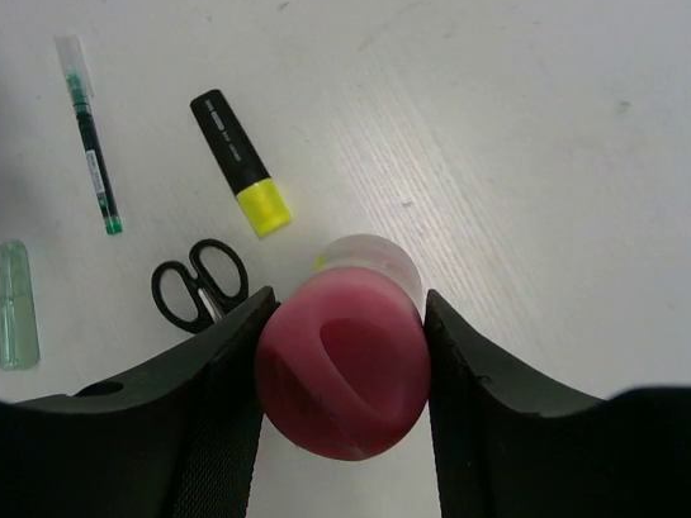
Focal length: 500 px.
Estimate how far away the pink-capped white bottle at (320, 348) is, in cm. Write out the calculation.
Physical size ≈ 3.9 cm
Edge pixels: (256, 353), (425, 342)
Size in the image = √((425 - 256)² + (353 - 342)²) = 169 px
Depth = focal length · physical size / size in the image = 500 · 3.9 / 169 = 11.5 cm
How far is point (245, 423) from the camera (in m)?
0.11
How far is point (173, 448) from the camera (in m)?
0.07
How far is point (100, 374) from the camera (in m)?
0.34
